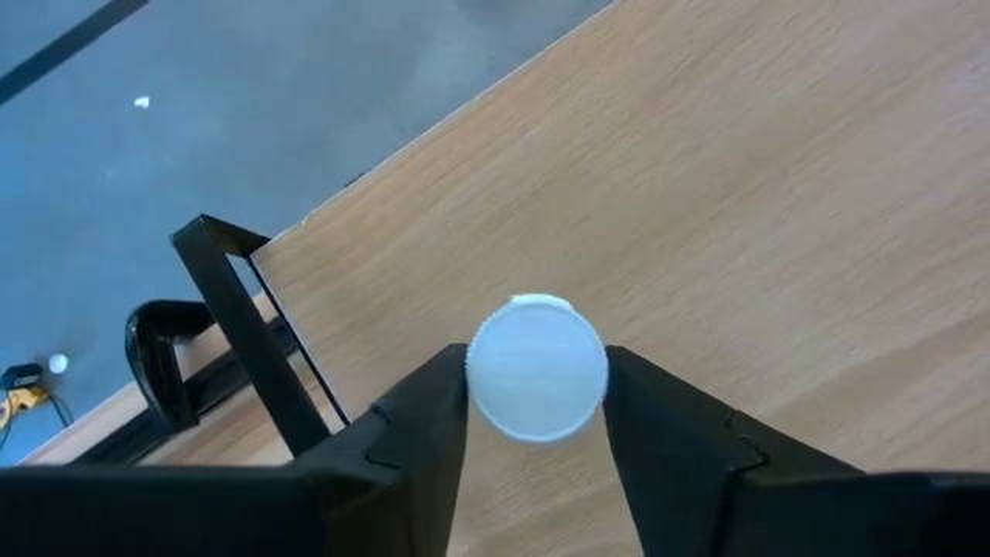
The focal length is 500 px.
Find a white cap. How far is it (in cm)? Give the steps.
Location: (537, 361)
Endpoints: (487, 320), (588, 422)
Size in pixels = √((588 − 487)² + (422 − 320)²) = 144 px
True size ≈ 2.5 cm
Distance = focal length × true size ÷ size in pixels = 500 × 2.5 ÷ 144 = 8.7 cm
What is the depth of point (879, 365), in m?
0.14
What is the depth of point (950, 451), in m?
0.14
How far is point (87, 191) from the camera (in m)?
1.25
